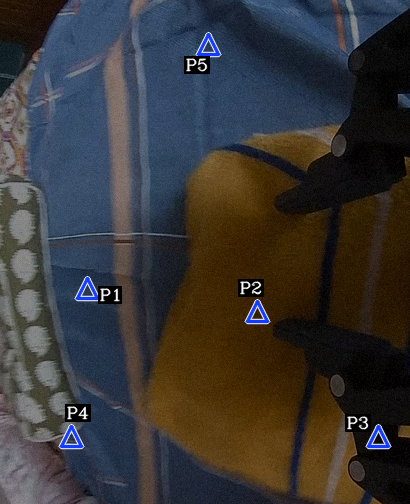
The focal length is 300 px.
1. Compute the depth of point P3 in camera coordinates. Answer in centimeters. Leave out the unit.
5.9
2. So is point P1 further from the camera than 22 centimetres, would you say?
Yes
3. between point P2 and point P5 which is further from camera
point P5
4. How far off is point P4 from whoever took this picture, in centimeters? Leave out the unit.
43.7
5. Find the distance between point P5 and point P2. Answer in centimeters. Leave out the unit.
19.8
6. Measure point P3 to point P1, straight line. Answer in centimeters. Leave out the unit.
32.3
